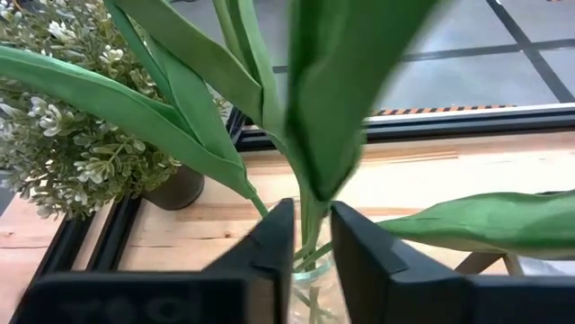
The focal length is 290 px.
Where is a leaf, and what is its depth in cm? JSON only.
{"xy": [514, 223], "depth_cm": 6.9}
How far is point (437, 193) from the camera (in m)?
0.304
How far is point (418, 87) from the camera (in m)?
1.582
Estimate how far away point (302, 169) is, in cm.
10.8
